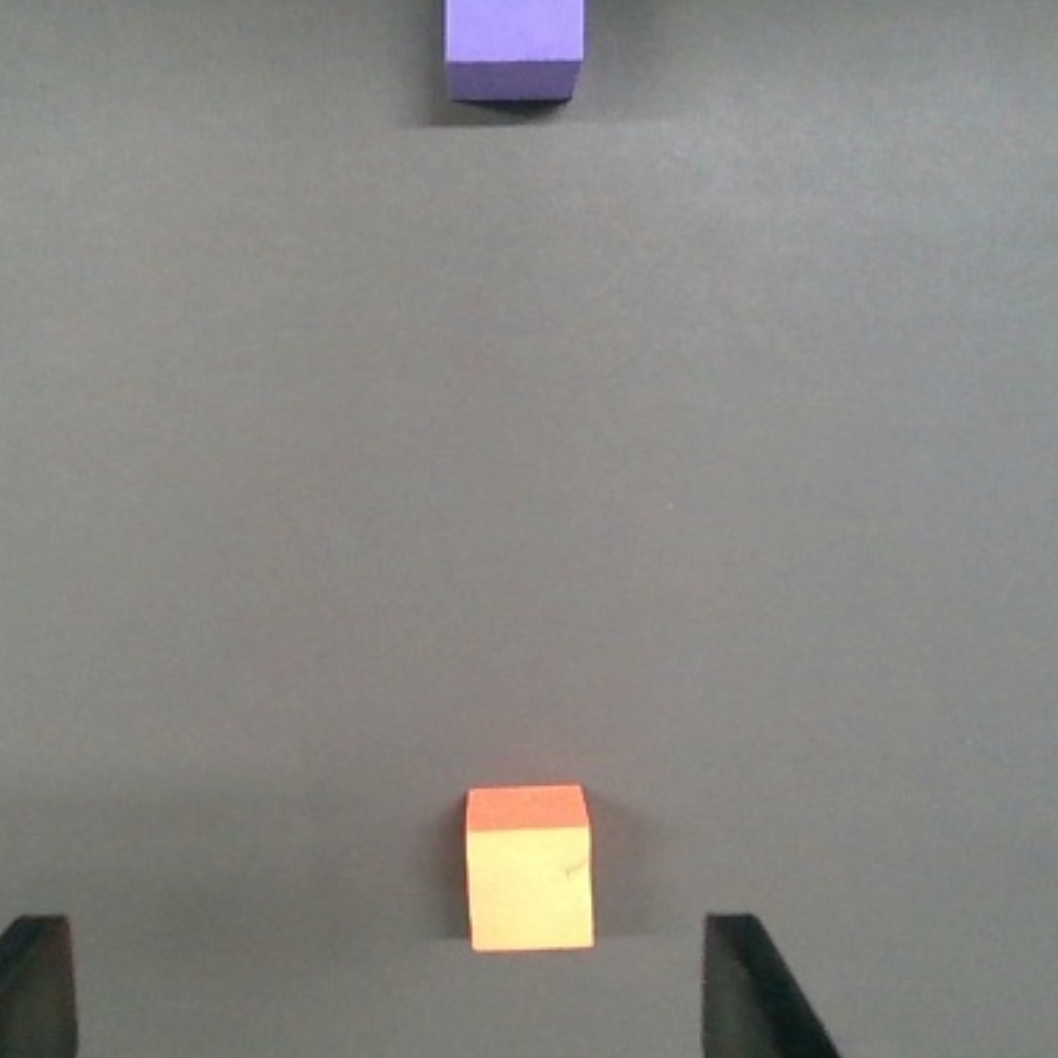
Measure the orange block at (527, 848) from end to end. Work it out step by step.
Real span ≈ 8.3 cm
Opposite edges: (526, 787), (531, 951)
Apparent span = √((531 - 526)² + (951 - 787)²) = 164 px
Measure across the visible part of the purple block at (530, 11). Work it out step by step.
Real span ≈ 6.3 cm
Opposite edges: (442, 11), (584, 11)
Apparent span = 584 - 442 = 142 px
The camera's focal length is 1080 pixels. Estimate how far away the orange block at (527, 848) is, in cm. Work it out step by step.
Distance = focal length · real span / apparent span = 1080 · 8.3 / 164 = 54.7 cm
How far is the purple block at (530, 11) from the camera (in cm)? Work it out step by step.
Distance = focal length · real span / apparent span = 1080 · 6.3 / 142 = 47.9 cm
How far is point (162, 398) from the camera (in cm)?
56.3
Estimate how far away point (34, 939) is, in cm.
14.9
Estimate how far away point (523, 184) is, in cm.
54.0
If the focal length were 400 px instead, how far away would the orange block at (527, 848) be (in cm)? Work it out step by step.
Distance = focal length · real span / apparent span = 400 · 8.3 / 164 = 20.2 cm
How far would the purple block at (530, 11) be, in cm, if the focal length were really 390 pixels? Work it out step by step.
Distance = focal length · real span / apparent span = 390 · 6.3 / 142 = 17.3 cm
